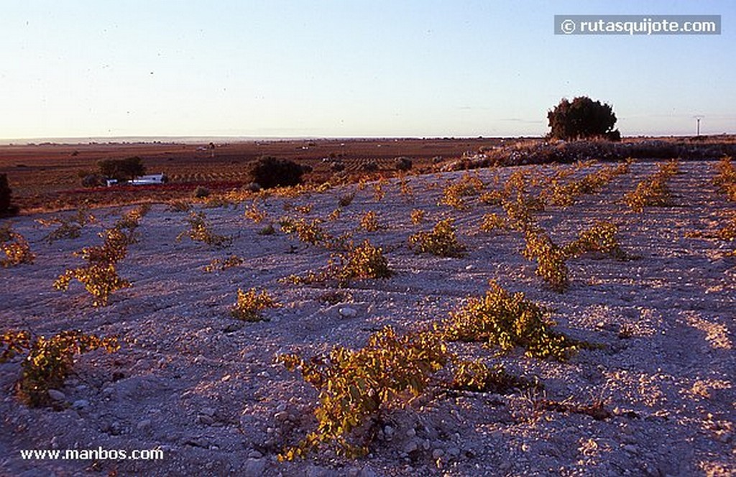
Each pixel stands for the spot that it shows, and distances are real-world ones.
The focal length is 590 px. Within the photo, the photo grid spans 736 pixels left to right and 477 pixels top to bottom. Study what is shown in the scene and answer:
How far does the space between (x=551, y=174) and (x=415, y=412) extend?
15.0 m

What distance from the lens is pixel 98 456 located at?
3713mm

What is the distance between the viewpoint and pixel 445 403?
410cm

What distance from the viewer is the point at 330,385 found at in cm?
379

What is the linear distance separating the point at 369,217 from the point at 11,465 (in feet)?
28.1

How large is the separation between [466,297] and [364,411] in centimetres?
325

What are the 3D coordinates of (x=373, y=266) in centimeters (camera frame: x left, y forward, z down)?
(-7, 755, 36)

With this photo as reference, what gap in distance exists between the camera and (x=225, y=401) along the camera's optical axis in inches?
170

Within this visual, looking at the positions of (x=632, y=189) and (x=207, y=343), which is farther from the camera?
(x=632, y=189)

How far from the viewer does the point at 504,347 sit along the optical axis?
493cm

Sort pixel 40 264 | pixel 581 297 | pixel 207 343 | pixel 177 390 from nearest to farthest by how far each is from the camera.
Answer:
pixel 177 390, pixel 207 343, pixel 581 297, pixel 40 264

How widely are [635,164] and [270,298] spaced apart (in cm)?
1575

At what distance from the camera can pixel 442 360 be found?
13.3 ft

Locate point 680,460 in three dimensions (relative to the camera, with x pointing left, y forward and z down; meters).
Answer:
(-1.83, 3.45, 1.30)

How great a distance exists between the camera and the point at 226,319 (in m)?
6.15

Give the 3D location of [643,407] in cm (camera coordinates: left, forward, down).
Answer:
(-189, 403, 116)

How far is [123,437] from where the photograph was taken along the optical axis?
3904mm

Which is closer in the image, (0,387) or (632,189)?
(0,387)

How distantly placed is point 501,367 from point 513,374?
201 millimetres

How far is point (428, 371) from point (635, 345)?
216cm

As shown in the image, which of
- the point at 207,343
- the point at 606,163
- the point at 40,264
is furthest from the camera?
the point at 606,163

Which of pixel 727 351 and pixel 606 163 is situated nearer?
pixel 727 351

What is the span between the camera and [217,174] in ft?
169
